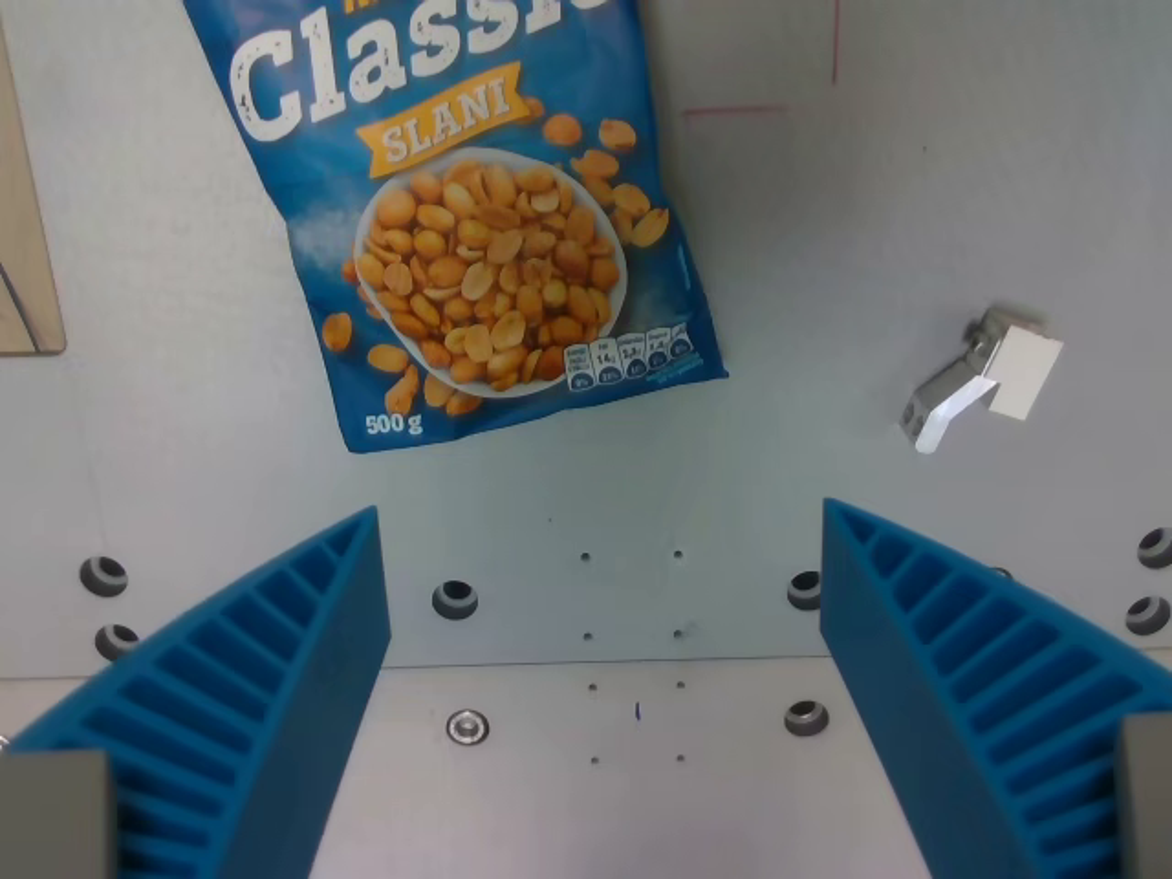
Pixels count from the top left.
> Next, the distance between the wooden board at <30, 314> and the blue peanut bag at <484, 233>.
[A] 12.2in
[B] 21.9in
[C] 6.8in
[C] 6.8in
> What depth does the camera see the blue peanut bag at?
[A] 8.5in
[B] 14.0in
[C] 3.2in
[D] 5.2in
[B] 14.0in
